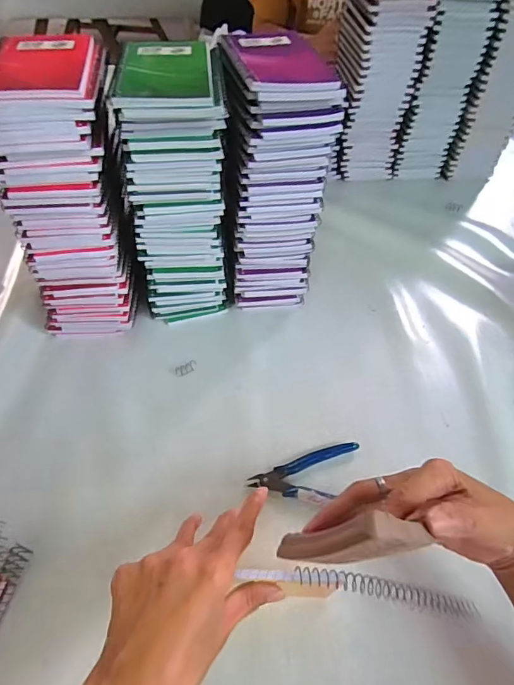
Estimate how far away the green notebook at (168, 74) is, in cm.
39.2
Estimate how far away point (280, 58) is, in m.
0.413
